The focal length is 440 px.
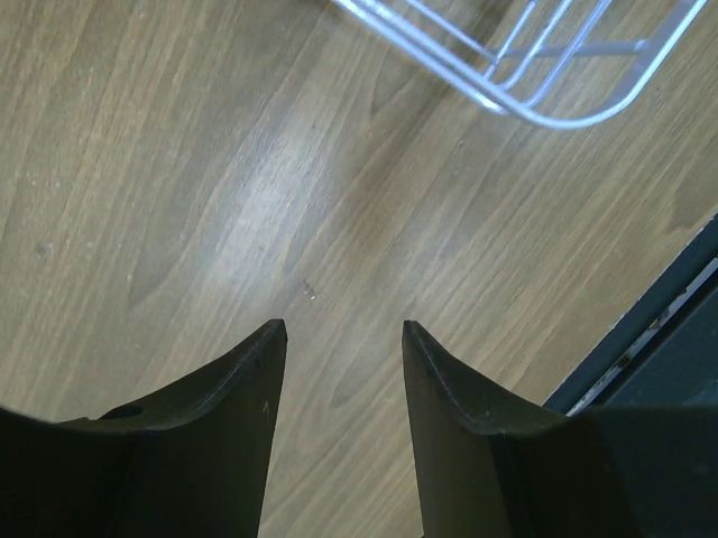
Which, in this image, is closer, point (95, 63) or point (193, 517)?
point (193, 517)

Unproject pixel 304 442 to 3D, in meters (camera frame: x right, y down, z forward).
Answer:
(-0.038, 0.110, 0.288)

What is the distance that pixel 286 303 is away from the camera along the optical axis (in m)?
0.257

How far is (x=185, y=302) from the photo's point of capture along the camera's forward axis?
25.7 centimetres

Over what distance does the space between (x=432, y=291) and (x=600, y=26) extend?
0.508ft

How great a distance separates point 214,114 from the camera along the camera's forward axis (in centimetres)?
22.4

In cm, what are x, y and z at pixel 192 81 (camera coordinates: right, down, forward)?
(-8.5, -9.7, 21.9)

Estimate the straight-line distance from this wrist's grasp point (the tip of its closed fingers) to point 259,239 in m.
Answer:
0.114

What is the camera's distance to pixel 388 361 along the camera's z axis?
0.268 meters

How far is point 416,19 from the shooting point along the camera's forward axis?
208 mm

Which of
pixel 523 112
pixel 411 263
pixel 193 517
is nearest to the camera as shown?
pixel 193 517

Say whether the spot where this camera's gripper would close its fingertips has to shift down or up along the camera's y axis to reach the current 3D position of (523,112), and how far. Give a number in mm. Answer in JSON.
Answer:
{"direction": "up", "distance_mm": 61}

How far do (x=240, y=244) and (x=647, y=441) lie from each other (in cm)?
23.3

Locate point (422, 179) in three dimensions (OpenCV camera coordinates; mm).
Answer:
(32, -50, 232)

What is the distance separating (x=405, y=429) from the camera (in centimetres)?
28.4

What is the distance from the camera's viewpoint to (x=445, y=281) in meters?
0.250

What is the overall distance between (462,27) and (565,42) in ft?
0.166

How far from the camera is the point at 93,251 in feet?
0.815

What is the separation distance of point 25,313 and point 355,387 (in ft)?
0.671

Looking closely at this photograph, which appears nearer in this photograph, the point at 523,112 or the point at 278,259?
the point at 523,112

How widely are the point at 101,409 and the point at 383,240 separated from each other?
214 mm

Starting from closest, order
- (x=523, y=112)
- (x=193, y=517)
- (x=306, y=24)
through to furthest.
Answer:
(x=193, y=517), (x=523, y=112), (x=306, y=24)

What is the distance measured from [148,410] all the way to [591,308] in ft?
0.813

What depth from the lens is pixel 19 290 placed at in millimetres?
257

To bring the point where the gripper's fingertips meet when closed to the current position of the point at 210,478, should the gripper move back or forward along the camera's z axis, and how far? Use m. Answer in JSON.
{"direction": "back", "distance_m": 0.075}

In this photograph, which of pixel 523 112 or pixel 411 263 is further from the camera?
pixel 411 263

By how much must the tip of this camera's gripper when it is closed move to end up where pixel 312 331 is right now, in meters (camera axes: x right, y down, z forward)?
(-0.023, 0.015, 0.113)
